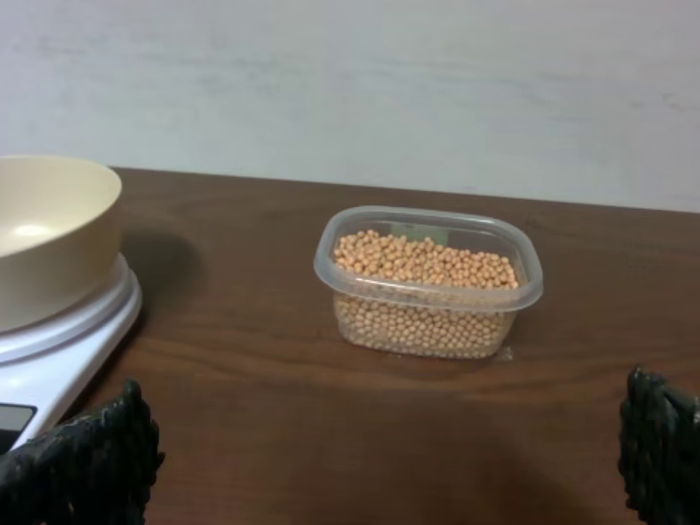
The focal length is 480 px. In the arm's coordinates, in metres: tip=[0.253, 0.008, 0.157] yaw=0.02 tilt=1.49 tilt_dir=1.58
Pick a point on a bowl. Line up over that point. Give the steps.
Bowl: pixel (18, 213)
Where the gripper would land: below the image
Error right in the image ≈ -0.282 m
Error up in the image ≈ 0.274 m
Image right, in the arm's axes = (cos(yaw), sin(yaw)) = (cos(0.02), sin(0.02)) = (1.000, 0.020)
Image up, in the arm's axes = (-sin(yaw), cos(yaw)) = (-0.020, 1.000)
Move = error right × image right + error up × image up = -0.282 × (1.000, 0.020) + 0.274 × (-0.020, 1.000) = (-0.287, 0.268) m
Goal = tip + move = (0.253, 0.008) + (-0.287, 0.268) = (-0.034, 0.276) m
Distance to move = √((-0.287)² + 0.268²) = 0.393 m
Already lined up (within 0.02 m)? 0.393 ≥ 0.02, so no
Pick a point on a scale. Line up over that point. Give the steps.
Scale: pixel (0, 381)
Where the gripper would land: below the image
Error right in the image ≈ -0.220 m
Error up in the image ≈ 0.143 m
Image right, in the arm's axes = (cos(yaw), sin(yaw)) = (cos(0.02), sin(0.02)) = (1.000, 0.020)
Image up, in the arm's axes = (-sin(yaw), cos(yaw)) = (-0.020, 1.000)
Move = error right × image right + error up × image up = -0.220 × (1.000, 0.020) + 0.143 × (-0.020, 1.000) = (-0.223, 0.139) m
Goal = tip + move = (0.253, 0.008) + (-0.223, 0.139) = (0.030, 0.147) m
Distance to move = √((-0.223)² + 0.139²) = 0.263 m
Already lined up (within 0.02 m)? 0.263 ≥ 0.02, so no
